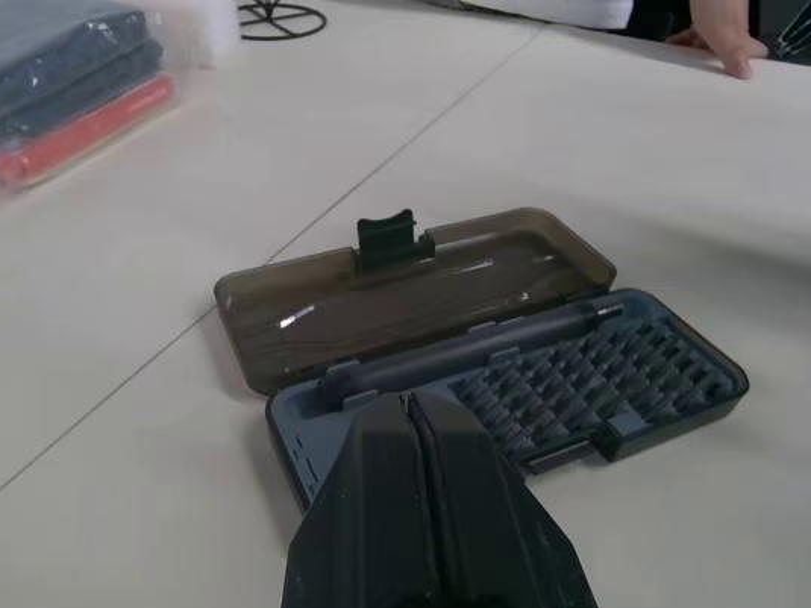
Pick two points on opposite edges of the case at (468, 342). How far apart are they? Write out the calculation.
Physical size: about 20.2 cm
Edge pixels: (245, 378), (669, 310)
Apparent size = sqrt((669 - 245)^2 + (378 - 310)^2) = 429 px
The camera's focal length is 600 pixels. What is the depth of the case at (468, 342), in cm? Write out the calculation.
Depth = focal length * physical size / apparent size = 600 * 20.2 / 429 = 28.3 cm
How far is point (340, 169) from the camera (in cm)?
41.8
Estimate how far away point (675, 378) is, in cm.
25.5
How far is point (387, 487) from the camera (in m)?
0.07
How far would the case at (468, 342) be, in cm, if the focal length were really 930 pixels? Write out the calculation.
Depth = focal length * physical size / apparent size = 930 * 20.2 / 429 = 43.8 cm
